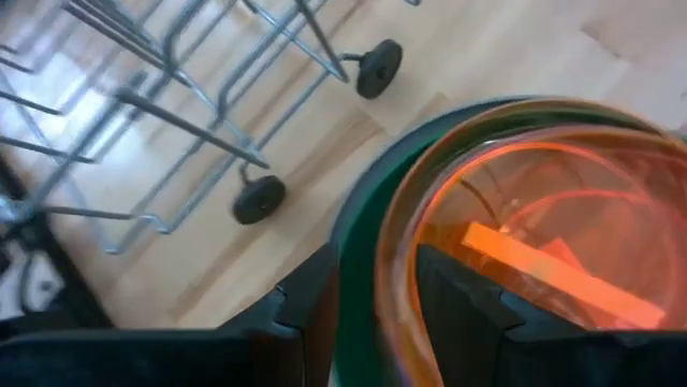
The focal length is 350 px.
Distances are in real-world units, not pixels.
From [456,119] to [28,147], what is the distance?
1.387 feet

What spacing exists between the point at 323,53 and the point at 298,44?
0.078ft

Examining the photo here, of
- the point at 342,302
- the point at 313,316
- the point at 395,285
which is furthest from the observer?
the point at 342,302

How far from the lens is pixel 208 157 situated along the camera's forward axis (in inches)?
11.80

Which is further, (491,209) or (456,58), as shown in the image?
(456,58)

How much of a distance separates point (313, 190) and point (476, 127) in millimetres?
130

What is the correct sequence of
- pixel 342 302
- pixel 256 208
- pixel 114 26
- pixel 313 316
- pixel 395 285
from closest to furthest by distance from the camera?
1. pixel 313 316
2. pixel 395 285
3. pixel 342 302
4. pixel 256 208
5. pixel 114 26

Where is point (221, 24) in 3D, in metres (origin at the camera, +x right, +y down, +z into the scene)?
(-0.114, -0.157, 0.314)

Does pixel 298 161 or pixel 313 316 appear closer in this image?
pixel 313 316

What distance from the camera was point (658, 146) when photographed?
0.528 ft

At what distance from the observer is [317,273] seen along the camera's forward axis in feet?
0.265

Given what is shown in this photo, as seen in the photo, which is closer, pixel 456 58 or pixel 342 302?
pixel 342 302

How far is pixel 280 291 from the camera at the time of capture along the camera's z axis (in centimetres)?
7.1

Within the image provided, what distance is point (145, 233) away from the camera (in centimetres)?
30.6

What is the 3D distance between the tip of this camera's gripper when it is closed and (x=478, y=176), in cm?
9.4

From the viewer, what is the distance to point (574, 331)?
5.7cm

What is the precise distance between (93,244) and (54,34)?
233 millimetres

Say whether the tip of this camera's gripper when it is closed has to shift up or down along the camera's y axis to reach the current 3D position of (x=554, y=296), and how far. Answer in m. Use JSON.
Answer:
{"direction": "down", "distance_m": 0.029}

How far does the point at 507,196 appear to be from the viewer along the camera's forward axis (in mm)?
178

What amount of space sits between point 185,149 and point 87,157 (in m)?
0.107

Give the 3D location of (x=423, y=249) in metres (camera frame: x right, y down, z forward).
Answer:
(0.022, 0.015, 0.100)

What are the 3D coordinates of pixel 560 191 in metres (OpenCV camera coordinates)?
(0.108, -0.003, 0.175)

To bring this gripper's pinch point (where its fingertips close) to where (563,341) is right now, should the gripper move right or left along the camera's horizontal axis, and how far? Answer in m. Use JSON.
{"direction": "right", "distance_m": 0.018}

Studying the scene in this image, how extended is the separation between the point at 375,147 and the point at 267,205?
9.2cm

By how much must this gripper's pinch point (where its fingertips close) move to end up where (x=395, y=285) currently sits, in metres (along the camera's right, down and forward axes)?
(0.015, 0.025, 0.066)

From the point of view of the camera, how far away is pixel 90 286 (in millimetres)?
313

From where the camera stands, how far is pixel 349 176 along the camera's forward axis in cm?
26.8
